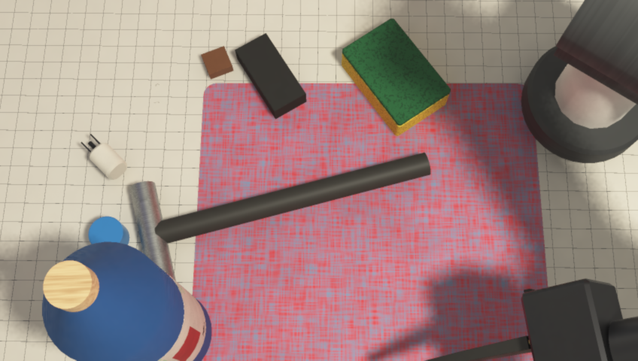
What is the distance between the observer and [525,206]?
0.80 meters

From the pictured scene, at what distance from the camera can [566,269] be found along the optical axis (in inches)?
30.64

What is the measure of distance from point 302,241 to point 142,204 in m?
0.17

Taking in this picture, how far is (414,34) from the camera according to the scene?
0.86m

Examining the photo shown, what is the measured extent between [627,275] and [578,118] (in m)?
0.17

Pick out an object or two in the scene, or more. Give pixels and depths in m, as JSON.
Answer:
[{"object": "cylinder", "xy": [107, 231], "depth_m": 0.766}, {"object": "bottle", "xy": [121, 308], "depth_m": 0.503}]

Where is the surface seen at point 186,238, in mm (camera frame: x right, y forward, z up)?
(-137, 777, -59)

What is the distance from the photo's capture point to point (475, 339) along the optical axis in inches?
29.85

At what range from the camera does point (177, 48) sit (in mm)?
856

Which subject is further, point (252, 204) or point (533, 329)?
point (252, 204)

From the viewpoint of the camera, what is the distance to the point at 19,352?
75.9 cm

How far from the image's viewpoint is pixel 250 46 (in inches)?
32.63

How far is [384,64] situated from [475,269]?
0.774ft

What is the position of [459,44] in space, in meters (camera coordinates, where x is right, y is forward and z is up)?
(0.159, 0.854, 0.154)

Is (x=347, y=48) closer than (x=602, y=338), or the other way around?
(x=602, y=338)

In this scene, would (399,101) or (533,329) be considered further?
(399,101)

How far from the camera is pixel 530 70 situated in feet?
2.77

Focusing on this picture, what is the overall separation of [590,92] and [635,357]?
29.9cm
